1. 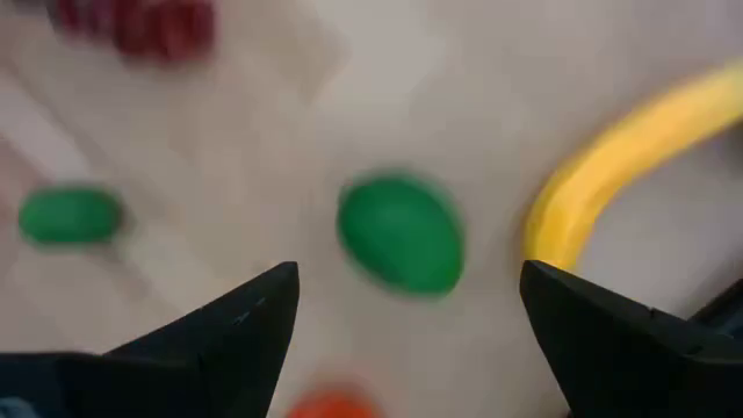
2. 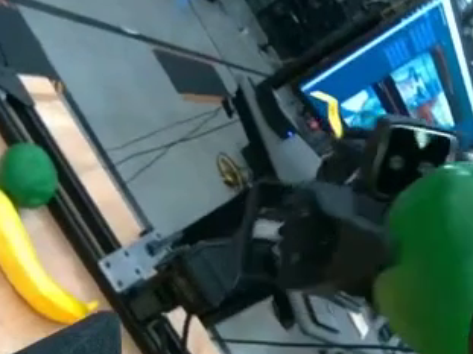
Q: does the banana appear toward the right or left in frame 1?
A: Right.
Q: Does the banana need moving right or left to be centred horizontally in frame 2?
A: Right.
